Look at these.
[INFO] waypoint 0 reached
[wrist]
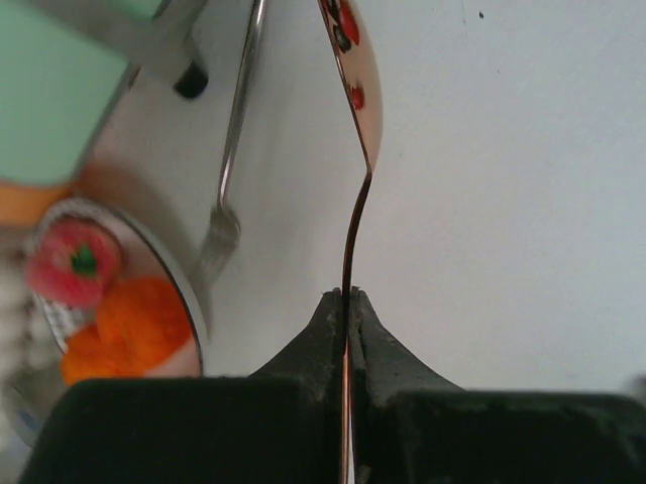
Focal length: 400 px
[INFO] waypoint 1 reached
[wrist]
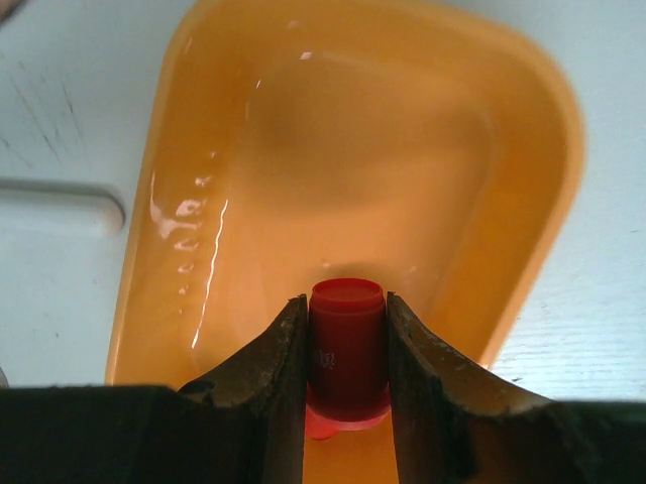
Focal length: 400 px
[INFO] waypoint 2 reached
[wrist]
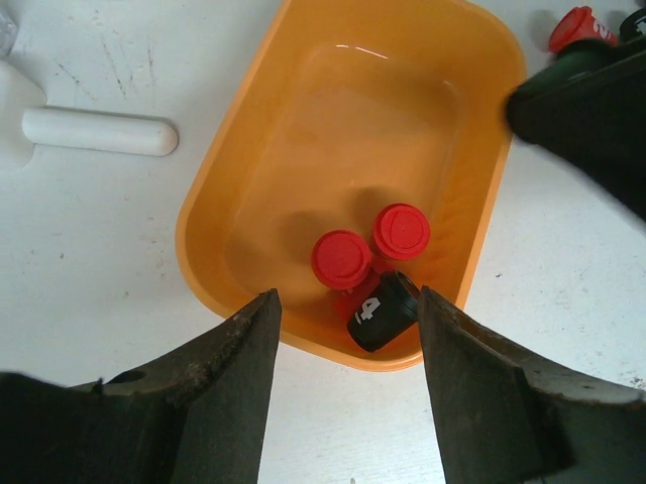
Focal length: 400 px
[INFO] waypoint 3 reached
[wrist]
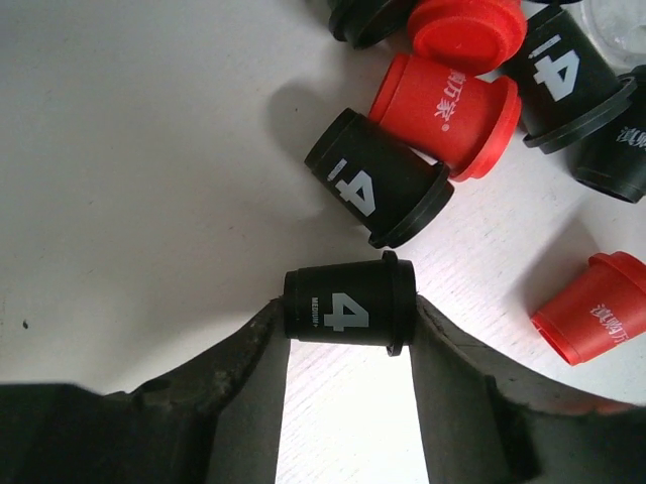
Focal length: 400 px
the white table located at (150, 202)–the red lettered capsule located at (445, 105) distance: 10.1 centimeters.
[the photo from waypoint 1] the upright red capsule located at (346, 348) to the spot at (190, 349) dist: 16.7 centimeters.
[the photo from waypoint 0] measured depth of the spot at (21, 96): 20.6 centimeters.
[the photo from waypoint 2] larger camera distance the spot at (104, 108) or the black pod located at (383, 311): The spot at (104, 108).
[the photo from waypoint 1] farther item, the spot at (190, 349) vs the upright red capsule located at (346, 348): The spot at (190, 349).
